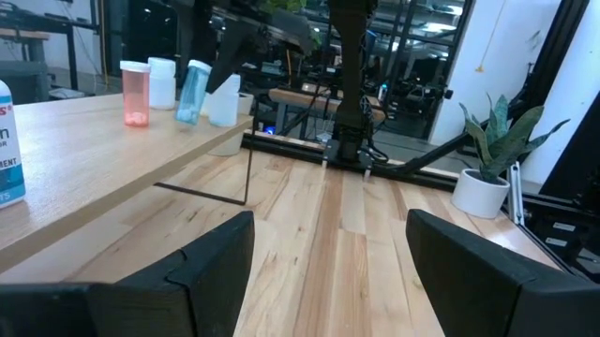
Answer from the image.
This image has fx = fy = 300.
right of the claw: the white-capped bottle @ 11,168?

nope

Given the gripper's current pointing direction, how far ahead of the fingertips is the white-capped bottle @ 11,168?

Around 4 centimetres forward.

